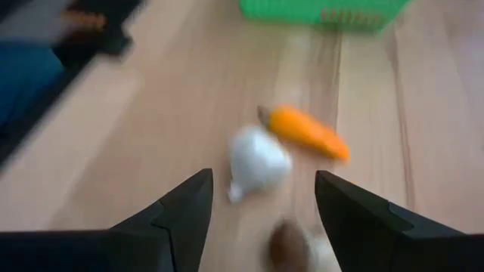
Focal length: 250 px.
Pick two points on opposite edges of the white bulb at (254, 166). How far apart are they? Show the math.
Actual size ≈ 3.3 cm
Opposite edges: (240, 132), (264, 189)
Apparent size = √((264 - 240)² + (189 - 132)²) = 62 px
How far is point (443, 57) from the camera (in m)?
0.204
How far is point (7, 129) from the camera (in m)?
0.151
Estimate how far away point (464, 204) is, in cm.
13.8
